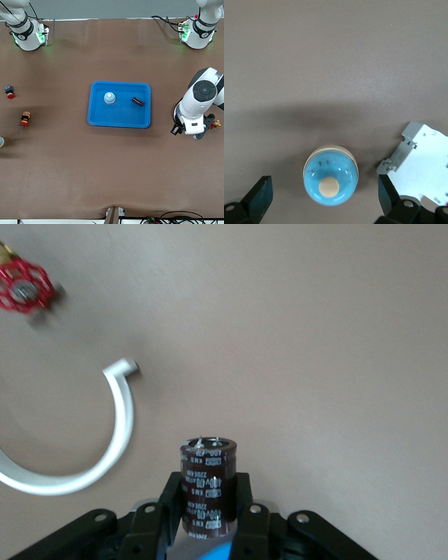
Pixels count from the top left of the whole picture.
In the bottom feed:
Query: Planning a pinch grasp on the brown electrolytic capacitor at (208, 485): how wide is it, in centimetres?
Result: Width-wise, the brown electrolytic capacitor at (208, 485) comes in at 2.8 cm.
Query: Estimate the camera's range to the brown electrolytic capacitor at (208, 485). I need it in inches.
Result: From where the picture was taken, the brown electrolytic capacitor at (208, 485) is about 5.2 in away.
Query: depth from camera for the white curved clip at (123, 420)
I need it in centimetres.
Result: Looking through the camera, the white curved clip at (123, 420) is about 26.2 cm away.
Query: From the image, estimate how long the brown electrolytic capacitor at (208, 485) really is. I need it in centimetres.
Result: The longest side of the brown electrolytic capacitor at (208, 485) is approximately 5.0 cm.
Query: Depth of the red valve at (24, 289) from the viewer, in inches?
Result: Relative to the camera, the red valve at (24, 289) sits at a depth of 9.5 in.
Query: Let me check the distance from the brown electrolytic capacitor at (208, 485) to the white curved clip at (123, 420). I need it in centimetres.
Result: Straight-line distance, the brown electrolytic capacitor at (208, 485) to the white curved clip at (123, 420): 15.9 cm.
